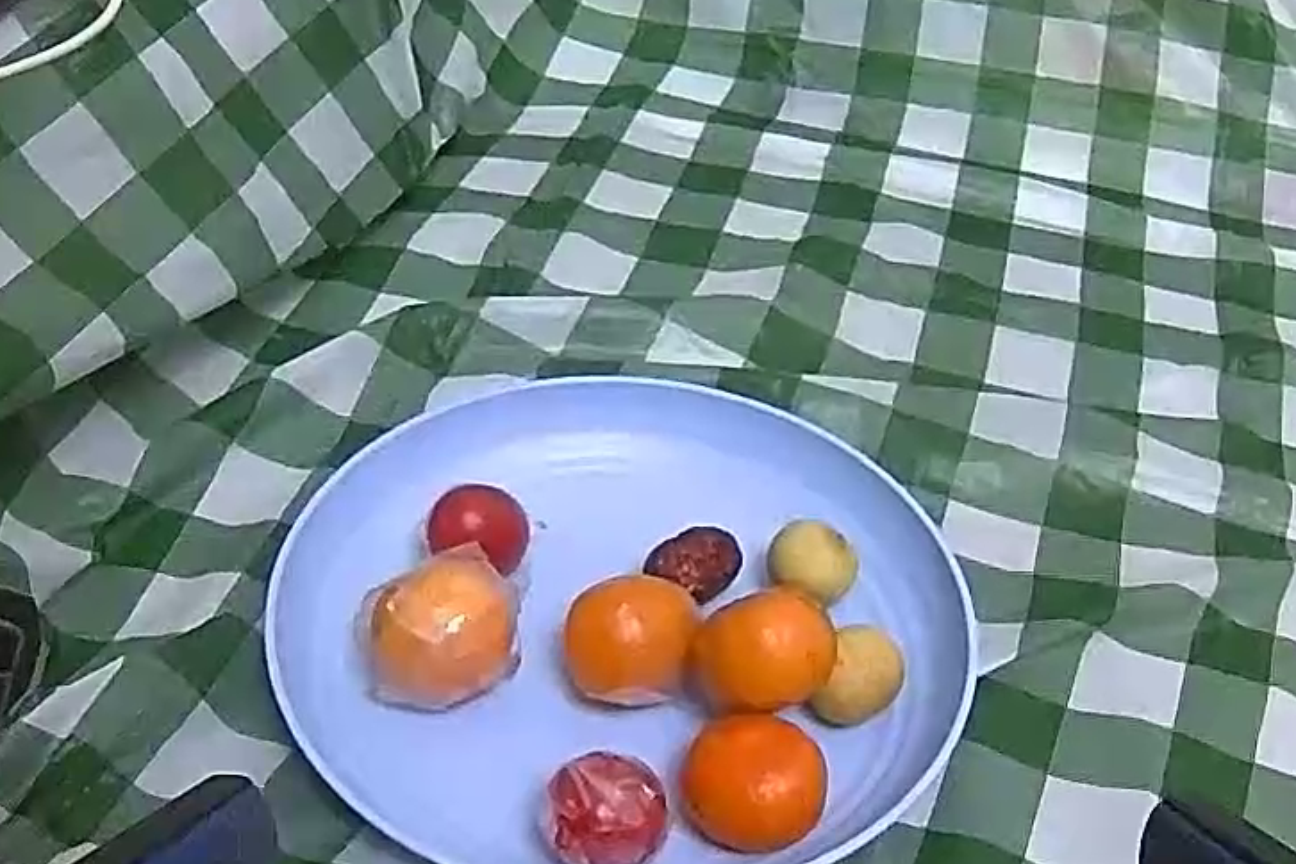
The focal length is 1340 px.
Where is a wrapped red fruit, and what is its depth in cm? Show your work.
Pixel: (607, 814)
Edge pixels: (543, 814), (668, 814)
Apparent size = 668 - 543 = 125 px
Actual size ≈ 3.1 cm
Depth = focal length × actual size / apparent size = 1340 × 3.1 / 125 = 33.2 cm
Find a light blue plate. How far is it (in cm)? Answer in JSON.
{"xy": [581, 431], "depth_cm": 44.2}
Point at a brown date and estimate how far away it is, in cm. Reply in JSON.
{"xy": [691, 559], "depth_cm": 39.6}
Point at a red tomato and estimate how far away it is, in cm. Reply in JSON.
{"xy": [477, 523], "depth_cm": 38.8}
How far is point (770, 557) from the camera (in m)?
0.407
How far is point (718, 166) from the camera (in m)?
0.612
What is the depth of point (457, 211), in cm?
56.0
